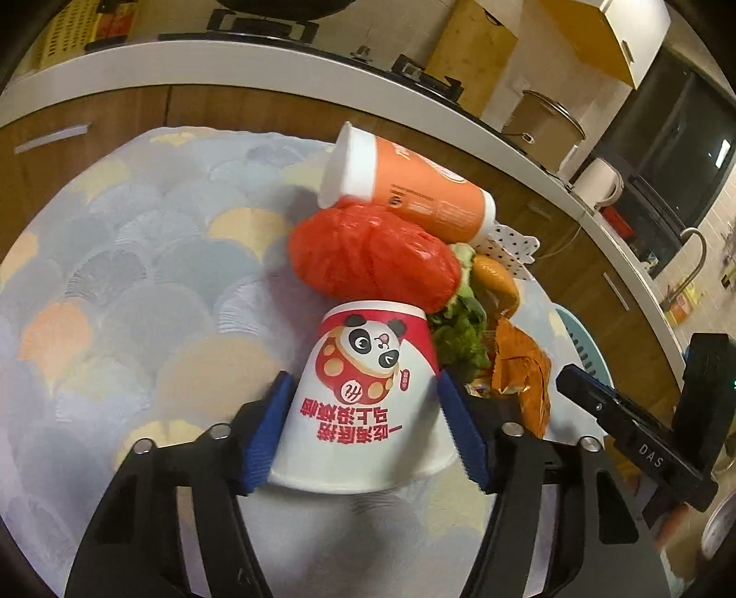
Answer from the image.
From this vantage point, how far off is the orange tube cup at x=414, y=183? Roughly is fine.
Answer: 150 mm
Given the panda at x=368, y=391 and the red plastic bag at x=372, y=257, return the one closer to the camera.
Answer: The panda
What's the depth of the spot at x=321, y=405 in this frame? Roughly is fine.
Answer: 96 mm
Seen from the camera, which is farther off, the spot at x=152, y=391 or the spot at x=153, y=169?
Answer: The spot at x=153, y=169
Quick one: depth of the spot at x=472, y=309? Roughly is fine.
Answer: 147 mm
what depth is the spot at x=214, y=132 at
Roughly is fine.
Answer: 220 mm
Estimate how far from the lens the spot at x=171, y=425 is. Roughly is fine.
Answer: 89 mm
